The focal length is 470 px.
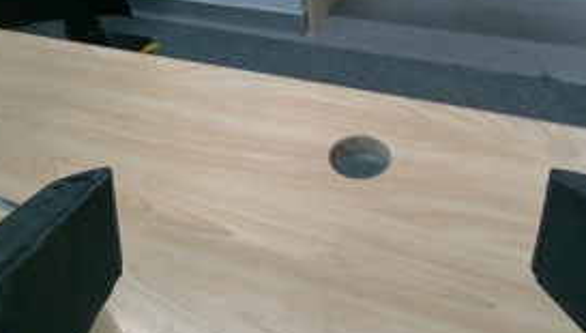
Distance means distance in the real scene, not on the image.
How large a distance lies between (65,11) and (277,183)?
146.6 centimetres

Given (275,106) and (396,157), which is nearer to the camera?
(396,157)

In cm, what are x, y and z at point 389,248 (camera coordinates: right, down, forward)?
(6.5, 5.5, 31.8)

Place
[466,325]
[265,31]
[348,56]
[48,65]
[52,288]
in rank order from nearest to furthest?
1. [52,288]
2. [466,325]
3. [48,65]
4. [348,56]
5. [265,31]

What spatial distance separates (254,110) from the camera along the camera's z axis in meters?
0.43

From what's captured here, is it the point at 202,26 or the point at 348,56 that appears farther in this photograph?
the point at 202,26

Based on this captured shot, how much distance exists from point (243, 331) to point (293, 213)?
94mm

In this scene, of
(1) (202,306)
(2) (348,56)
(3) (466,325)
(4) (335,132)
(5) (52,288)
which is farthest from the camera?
(2) (348,56)

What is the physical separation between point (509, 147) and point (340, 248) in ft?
0.54

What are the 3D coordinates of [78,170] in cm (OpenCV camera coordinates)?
(-18.5, 0.4, 39.8)

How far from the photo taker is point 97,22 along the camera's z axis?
62.40 inches

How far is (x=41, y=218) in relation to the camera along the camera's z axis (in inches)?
2.79

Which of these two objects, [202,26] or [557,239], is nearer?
[557,239]

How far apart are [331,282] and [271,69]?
1270mm

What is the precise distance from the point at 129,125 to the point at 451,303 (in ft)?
1.04

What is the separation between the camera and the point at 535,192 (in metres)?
0.34

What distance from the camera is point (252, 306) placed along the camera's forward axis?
296 millimetres

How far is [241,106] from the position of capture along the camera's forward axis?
43.8 centimetres

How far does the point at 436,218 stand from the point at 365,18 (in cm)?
145.9

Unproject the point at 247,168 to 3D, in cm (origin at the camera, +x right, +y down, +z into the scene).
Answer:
(-3.7, 0.2, 38.1)

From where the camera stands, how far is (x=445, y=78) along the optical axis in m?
1.39

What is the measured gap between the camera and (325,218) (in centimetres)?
33.9

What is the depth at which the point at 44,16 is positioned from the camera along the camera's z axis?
63.28 inches
